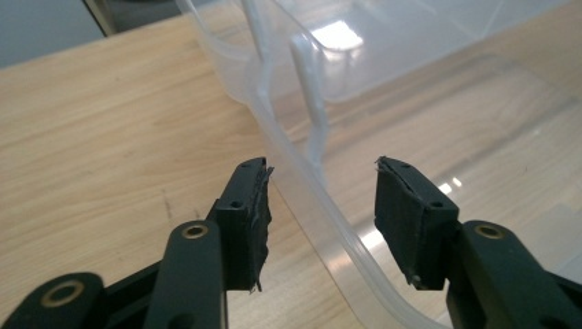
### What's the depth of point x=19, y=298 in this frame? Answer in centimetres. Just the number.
21.1

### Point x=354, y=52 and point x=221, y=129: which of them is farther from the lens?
point x=354, y=52

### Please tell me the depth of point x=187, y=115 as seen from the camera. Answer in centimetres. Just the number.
30.3

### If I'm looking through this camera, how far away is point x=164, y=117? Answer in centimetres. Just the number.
30.3

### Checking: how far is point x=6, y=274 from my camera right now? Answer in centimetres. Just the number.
22.0

